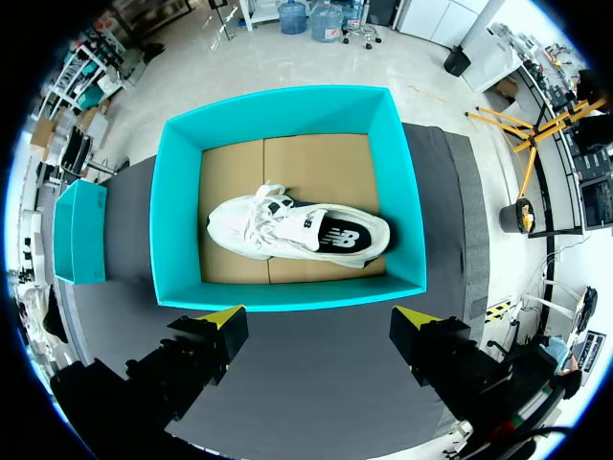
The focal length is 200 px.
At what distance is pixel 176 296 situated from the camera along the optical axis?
0.237 m

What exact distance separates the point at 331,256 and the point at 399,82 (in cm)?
173.9

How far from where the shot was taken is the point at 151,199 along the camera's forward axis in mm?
218

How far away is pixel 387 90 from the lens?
23.4 cm

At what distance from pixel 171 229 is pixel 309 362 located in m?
0.354

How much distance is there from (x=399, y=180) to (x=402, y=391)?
0.466 meters

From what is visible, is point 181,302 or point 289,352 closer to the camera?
point 181,302

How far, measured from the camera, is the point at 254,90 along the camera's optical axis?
46.28 inches

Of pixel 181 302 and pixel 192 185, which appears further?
pixel 192 185

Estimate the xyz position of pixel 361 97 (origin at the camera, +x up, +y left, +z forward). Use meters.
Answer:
(0.213, -0.064, 0.252)

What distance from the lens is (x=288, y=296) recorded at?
253 mm

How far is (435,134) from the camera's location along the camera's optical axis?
1.236 feet

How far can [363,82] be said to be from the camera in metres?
1.204

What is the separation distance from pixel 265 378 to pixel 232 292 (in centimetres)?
22.8

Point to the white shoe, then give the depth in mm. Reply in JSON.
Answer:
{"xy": [298, 231], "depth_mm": 246}

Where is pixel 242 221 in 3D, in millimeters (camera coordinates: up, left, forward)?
(21, 113, 279)

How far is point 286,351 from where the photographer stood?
346 millimetres
